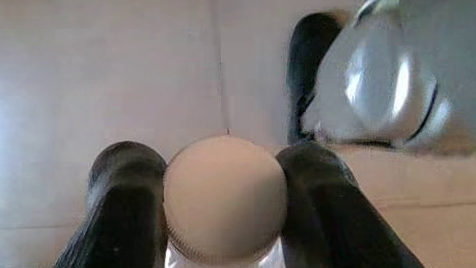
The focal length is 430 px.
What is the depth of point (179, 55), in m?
0.607
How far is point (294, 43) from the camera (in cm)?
55.6
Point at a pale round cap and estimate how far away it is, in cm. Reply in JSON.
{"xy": [225, 184], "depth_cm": 8.7}
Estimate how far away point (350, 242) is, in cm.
6.4
